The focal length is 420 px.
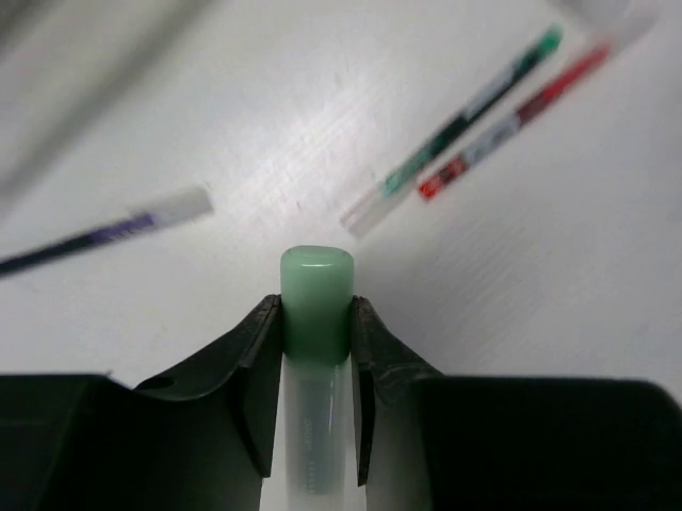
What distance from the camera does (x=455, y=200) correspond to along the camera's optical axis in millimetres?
219

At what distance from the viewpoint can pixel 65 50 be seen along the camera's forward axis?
22.1 cm

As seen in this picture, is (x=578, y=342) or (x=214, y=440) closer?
(x=214, y=440)

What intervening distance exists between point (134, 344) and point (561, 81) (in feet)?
0.874

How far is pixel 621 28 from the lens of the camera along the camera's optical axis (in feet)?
0.675

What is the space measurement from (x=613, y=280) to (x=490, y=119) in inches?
4.21

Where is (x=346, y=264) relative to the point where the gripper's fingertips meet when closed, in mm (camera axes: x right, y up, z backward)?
(10, 15, 17)

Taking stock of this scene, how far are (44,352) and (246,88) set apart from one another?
190 millimetres

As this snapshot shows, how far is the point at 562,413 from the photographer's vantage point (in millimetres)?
32

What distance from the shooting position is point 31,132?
0.743 ft

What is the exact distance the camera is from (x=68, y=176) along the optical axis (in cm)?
22.8

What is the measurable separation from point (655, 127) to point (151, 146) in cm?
26.2

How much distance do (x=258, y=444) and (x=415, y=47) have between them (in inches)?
7.87

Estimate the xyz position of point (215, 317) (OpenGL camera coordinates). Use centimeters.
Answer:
(-6.5, -3.2, -23.2)

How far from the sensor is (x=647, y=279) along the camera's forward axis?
0.218m

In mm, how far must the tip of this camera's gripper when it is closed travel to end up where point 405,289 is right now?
88

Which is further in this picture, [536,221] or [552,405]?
[536,221]

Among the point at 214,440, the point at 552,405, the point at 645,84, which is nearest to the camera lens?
the point at 552,405

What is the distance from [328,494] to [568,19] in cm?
24.6

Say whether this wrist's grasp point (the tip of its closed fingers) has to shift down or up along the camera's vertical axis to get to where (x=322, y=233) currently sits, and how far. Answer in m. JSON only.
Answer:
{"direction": "up", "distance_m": 0.031}

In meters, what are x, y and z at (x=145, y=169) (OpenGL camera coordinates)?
(-0.102, 0.049, -0.226)

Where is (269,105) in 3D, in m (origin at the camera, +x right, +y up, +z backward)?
(-0.033, 0.081, -0.219)

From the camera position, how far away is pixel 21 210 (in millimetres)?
232

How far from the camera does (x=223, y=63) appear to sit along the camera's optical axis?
0.714 ft

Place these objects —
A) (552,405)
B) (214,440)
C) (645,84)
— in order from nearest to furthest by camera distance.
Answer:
(552,405), (214,440), (645,84)

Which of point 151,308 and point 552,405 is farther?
point 151,308

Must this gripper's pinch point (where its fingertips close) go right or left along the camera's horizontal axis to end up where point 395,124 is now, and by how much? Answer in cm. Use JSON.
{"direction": "right", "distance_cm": 3.8}
